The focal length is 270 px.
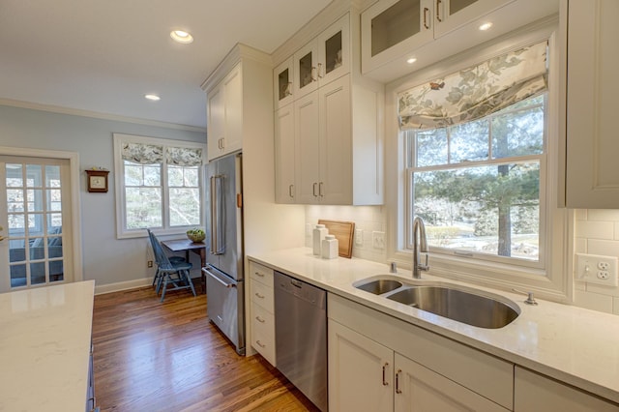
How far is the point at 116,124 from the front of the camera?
159 inches

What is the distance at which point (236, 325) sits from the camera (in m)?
2.43

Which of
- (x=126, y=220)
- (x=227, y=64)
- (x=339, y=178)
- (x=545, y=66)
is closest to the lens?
(x=545, y=66)

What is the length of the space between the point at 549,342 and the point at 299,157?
5.89ft

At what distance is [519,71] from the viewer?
1375 millimetres

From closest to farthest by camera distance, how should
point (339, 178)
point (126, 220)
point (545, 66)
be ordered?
point (545, 66) < point (339, 178) < point (126, 220)

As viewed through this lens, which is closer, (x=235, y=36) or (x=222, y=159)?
(x=235, y=36)

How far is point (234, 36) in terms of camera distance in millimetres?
2145

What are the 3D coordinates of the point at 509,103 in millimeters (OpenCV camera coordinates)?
(1025, -524, 1409)

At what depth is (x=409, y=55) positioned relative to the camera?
1.59 metres

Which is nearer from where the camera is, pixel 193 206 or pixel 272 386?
pixel 272 386

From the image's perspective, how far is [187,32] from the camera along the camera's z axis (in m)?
2.06

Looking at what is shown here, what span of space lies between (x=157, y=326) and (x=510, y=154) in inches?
138

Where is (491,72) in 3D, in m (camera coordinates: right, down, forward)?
(0.98, -0.72, 1.47)

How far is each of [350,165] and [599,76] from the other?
3.74 feet

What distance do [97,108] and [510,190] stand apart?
4711 millimetres

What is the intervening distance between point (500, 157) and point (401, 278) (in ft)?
2.91

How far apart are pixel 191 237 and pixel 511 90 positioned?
158 inches

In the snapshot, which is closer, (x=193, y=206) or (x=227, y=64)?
(x=227, y=64)

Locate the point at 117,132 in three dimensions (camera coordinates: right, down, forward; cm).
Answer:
(-282, -109, 404)

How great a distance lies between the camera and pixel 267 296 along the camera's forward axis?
2156 mm

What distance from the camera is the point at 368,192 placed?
6.23 feet

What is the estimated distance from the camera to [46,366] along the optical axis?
0.86 metres
